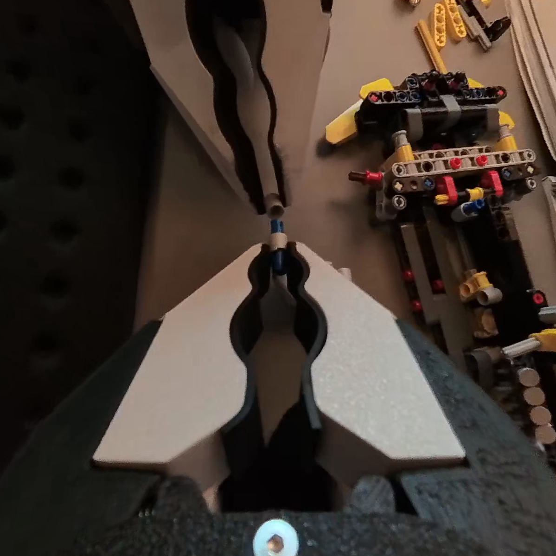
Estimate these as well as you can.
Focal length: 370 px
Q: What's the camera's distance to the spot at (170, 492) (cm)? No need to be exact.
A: Roughly 6 centimetres
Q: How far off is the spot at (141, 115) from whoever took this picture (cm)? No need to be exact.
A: Roughly 17 centimetres
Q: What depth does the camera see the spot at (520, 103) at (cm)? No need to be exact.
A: Roughly 24 centimetres
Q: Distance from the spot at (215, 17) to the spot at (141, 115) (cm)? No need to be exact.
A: Roughly 5 centimetres
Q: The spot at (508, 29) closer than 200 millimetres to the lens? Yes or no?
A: No
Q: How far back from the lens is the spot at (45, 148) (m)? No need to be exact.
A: Roughly 0.15 metres
